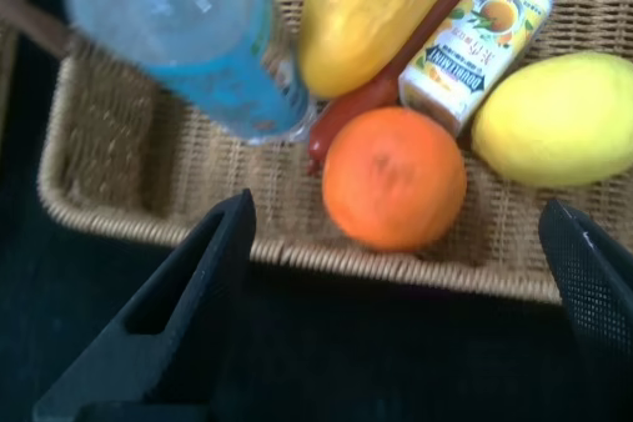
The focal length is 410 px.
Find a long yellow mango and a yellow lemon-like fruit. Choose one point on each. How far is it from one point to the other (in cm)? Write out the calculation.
Long yellow mango: pixel (357, 31), depth: about 18.9 cm
Yellow lemon-like fruit: pixel (571, 119), depth: about 18.0 cm
Offset across the image: about 10.5 cm
Depth offset = 18.9 - 18.0 = 0.9 cm
Total distance = sqrt(offset across the image^2 + depth offset^2) = sqrt(10.5^2 + 0.9^2) = 10.5 cm
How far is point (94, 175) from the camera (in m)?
0.226
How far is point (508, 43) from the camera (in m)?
0.205
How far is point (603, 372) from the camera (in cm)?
9.3
